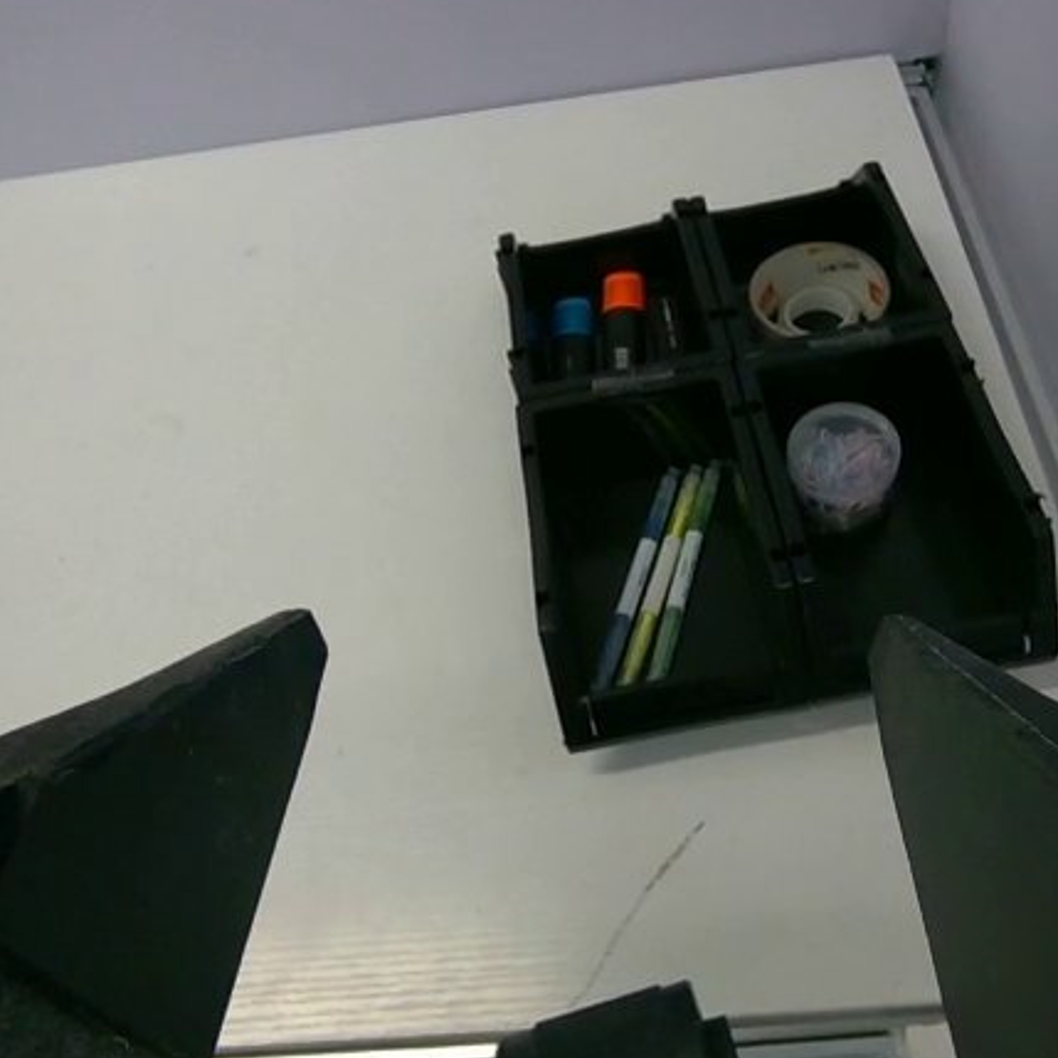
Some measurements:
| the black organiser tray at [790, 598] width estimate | 23.6 centimetres |
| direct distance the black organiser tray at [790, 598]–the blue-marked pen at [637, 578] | 11.2 centimetres |
